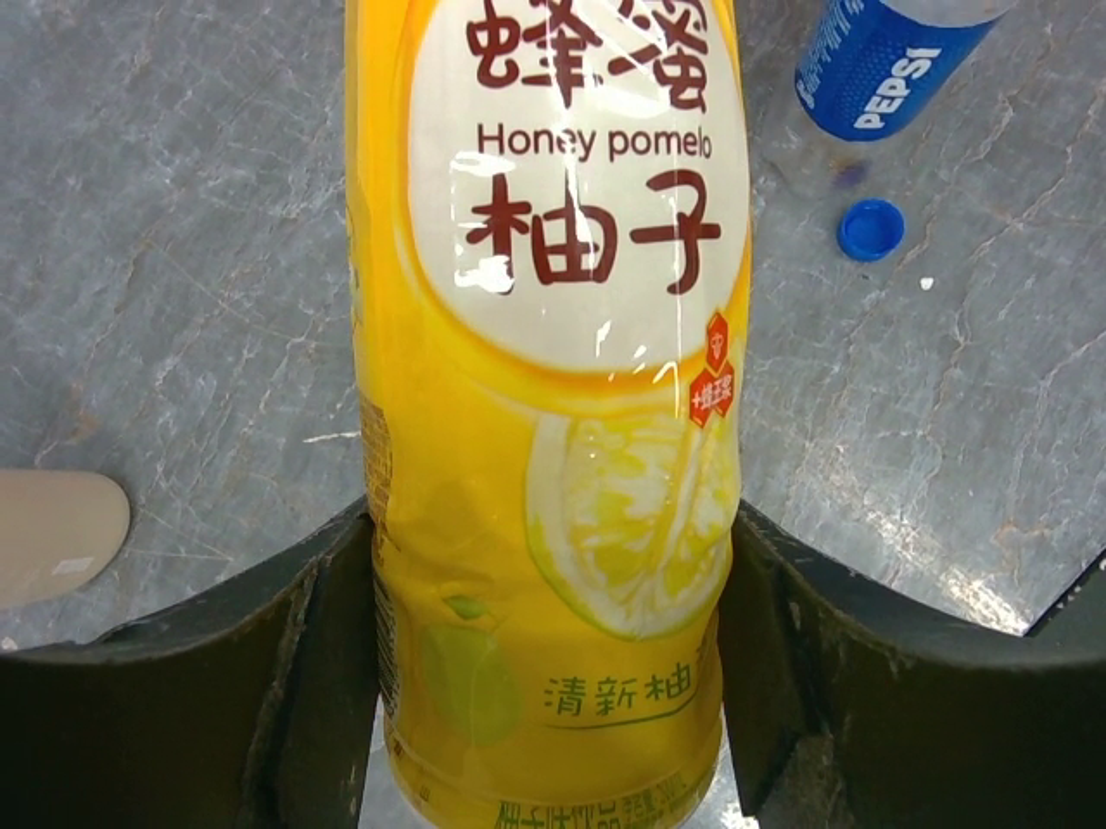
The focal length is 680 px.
Is the blue cap located at (873, 225) too wide to fit in the gripper, which opens to 2 inches? True or false?

False

As the image shows it, is the yellow-orange juice bottle left or right of the blue cap located at (873, 225)?

Left

The blue cap located at (873, 225) is the target. Does the yellow-orange juice bottle need to go farther from the camera or closer to it to reach it? Answer with one word.

Farther

